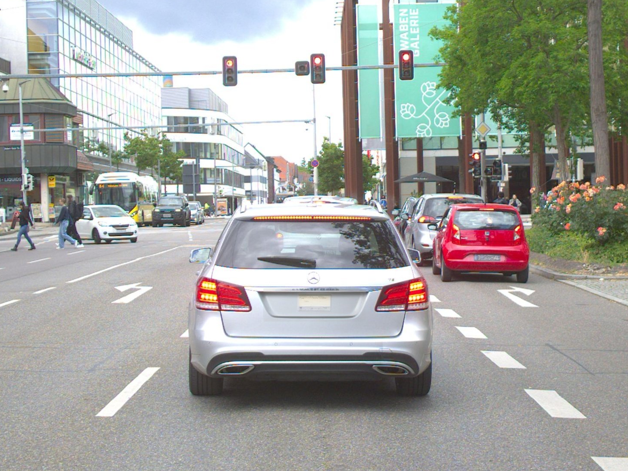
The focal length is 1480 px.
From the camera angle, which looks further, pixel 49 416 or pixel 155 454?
pixel 49 416

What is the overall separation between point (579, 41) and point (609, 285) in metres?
18.7

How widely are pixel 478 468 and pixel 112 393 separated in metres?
3.77

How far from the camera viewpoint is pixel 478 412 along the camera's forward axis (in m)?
10.6

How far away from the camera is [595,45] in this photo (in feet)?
133

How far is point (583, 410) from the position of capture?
10.7m

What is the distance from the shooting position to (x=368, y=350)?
33.2 ft

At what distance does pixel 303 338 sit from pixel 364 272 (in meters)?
0.62

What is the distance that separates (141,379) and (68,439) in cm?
304

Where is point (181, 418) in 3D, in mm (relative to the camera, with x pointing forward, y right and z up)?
(10260, -919, -1256)

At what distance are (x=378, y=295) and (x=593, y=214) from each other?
2130cm

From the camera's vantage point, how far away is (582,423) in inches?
397

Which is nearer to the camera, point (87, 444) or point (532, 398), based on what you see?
point (87, 444)

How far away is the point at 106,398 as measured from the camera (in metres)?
11.1

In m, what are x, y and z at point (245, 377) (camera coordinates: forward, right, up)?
(10.46, -0.48, -0.99)

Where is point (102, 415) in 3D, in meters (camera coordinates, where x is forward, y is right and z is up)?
(10.28, -1.47, -1.23)

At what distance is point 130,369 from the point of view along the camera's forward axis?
1297 centimetres

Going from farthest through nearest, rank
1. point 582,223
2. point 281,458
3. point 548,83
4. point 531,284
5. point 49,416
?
point 548,83, point 582,223, point 531,284, point 49,416, point 281,458

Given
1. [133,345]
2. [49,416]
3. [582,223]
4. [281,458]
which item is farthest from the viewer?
[582,223]

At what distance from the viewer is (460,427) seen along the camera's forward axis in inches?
391

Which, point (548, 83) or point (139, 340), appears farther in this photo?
point (548, 83)

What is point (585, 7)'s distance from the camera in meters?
40.7

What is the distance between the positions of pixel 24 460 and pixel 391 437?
236 centimetres
